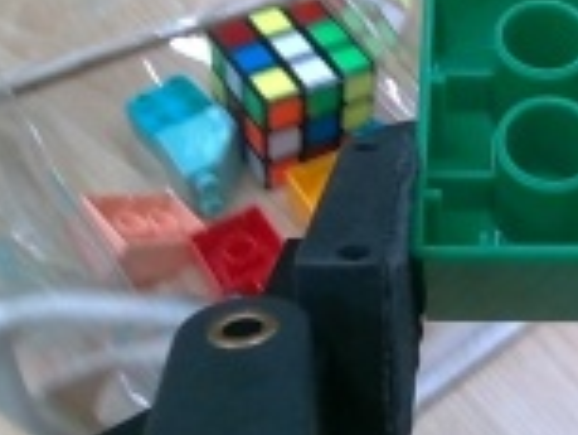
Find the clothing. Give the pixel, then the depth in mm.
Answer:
can't see any clothing
How far back from the lens is the green building brick?
Answer:
85 mm
What's the distance to point (x=323, y=54) from the camera position?
Answer:
364 mm
Does this frame include the cube?
Answer:
yes
